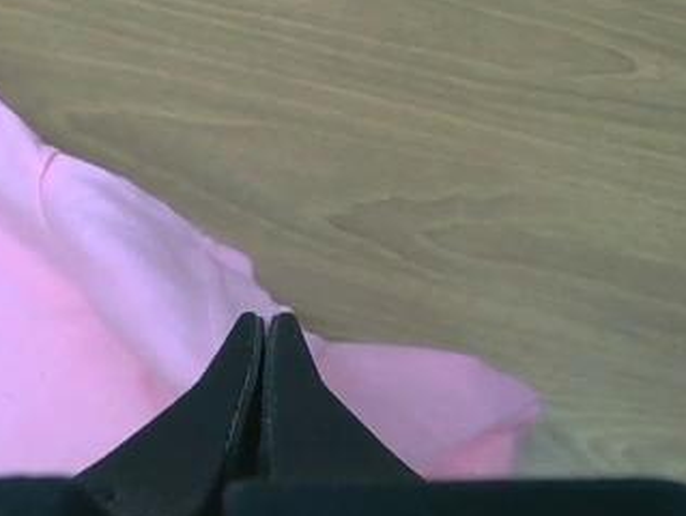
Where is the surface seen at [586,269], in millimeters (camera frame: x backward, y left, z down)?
(-343, -96, 4)

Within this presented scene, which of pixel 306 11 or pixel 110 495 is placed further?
pixel 306 11

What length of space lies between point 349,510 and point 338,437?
5.9cm

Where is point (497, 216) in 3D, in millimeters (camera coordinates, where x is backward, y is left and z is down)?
(-353, -63, -17)

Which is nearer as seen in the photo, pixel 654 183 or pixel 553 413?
pixel 553 413

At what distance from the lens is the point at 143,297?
12.23 inches

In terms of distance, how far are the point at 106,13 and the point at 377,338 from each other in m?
0.208

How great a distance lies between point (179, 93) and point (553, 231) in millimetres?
176

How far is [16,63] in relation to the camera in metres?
0.397

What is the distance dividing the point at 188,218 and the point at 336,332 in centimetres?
8.2

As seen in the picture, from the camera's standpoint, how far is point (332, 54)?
1.265ft

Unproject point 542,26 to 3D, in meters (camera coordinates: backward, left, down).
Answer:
(-0.382, -0.089, -0.104)

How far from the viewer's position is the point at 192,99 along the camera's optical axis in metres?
0.383

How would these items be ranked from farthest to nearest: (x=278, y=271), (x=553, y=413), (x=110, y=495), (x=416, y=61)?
(x=416, y=61)
(x=278, y=271)
(x=553, y=413)
(x=110, y=495)

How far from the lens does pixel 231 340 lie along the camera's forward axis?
13.2 cm

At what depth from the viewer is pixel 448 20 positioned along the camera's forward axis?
38.7 cm

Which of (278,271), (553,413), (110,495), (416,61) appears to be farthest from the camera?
(416,61)

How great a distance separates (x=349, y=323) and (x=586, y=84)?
0.147 m

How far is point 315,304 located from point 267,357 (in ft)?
0.733

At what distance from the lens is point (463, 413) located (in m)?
0.325

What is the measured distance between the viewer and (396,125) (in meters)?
0.371

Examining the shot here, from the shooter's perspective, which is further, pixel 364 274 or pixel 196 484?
pixel 364 274

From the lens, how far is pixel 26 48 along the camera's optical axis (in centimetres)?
40.0
